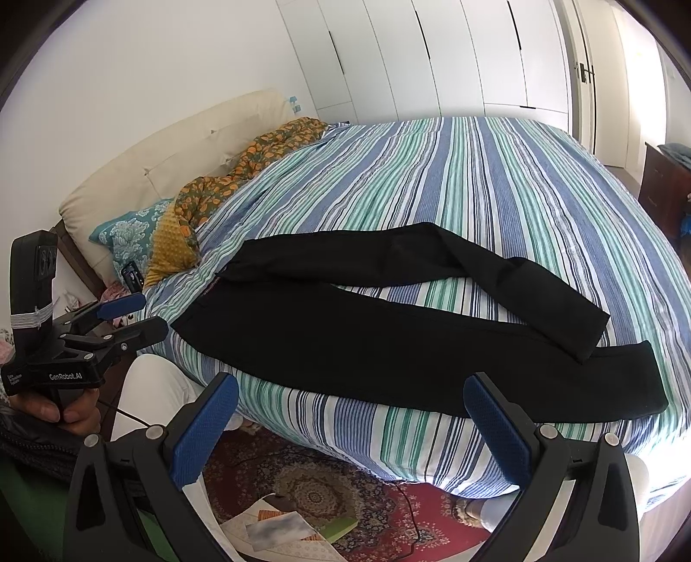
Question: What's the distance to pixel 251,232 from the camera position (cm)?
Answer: Close to 80.3 cm.

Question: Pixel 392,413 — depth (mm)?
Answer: About 293 mm.

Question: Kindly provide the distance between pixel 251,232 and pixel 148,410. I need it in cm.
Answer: Around 61.3 cm, point to point.

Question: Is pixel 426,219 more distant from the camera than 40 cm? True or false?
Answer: True.

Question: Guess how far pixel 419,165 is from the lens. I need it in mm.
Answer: 843 mm or so.

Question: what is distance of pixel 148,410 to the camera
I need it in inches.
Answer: Close to 14.1 in.

